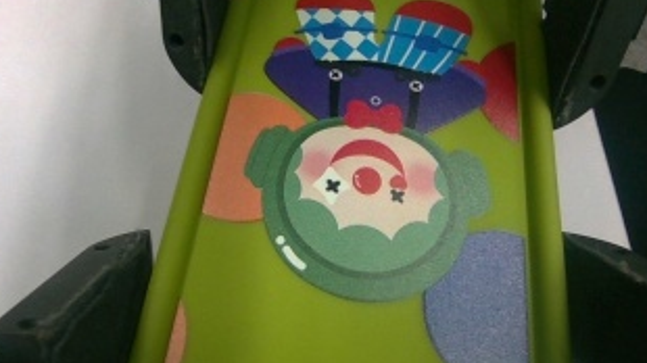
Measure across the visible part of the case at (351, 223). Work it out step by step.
Actual size ≈ 7.1 cm
Edges: (168, 223), (560, 223)
Size in the image = 560 − 168 = 392 px
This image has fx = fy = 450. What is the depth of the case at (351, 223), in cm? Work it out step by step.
Depth = focal length × actual size ÷ size in the image = 450 × 7.1 ÷ 392 = 8.2 cm
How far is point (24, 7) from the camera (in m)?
0.206
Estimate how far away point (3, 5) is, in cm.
20.5
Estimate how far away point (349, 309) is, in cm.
7.9
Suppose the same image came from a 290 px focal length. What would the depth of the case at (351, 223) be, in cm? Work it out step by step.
Depth = focal length × actual size ÷ size in the image = 290 × 7.1 ÷ 392 = 5.3 cm
